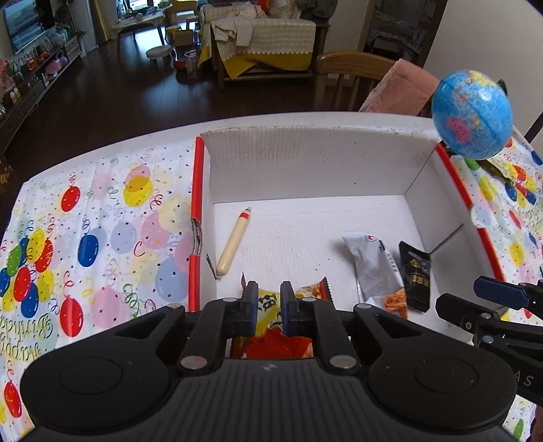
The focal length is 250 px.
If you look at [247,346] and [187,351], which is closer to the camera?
[187,351]

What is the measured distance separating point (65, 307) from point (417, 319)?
424mm

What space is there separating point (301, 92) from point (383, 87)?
130.6cm

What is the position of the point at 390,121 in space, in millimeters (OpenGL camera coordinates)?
(250, 215, -446)

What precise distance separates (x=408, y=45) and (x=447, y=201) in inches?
128.41

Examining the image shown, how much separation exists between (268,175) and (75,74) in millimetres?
3749

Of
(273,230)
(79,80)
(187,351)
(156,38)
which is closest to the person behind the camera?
(187,351)

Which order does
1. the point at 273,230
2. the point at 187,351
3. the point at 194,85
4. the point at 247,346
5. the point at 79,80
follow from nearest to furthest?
the point at 187,351, the point at 247,346, the point at 273,230, the point at 194,85, the point at 79,80

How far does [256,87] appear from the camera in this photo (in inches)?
71.78

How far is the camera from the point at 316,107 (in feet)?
2.388

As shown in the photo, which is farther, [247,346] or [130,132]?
[130,132]

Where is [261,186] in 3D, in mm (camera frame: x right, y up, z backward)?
(-9, 46, -297)

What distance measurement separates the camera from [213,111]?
1647 millimetres

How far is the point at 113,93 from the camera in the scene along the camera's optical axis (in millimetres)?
1820

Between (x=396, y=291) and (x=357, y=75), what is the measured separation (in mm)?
706

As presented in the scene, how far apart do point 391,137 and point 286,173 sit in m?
0.130

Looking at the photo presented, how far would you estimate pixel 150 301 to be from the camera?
245 mm

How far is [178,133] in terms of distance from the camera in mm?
383

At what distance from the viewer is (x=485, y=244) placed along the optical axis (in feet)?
0.622

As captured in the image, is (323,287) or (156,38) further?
(156,38)

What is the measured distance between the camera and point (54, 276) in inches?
9.53

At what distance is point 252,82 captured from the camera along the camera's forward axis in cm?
186.0

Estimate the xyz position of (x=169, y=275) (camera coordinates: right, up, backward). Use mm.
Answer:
(-110, -55, -262)
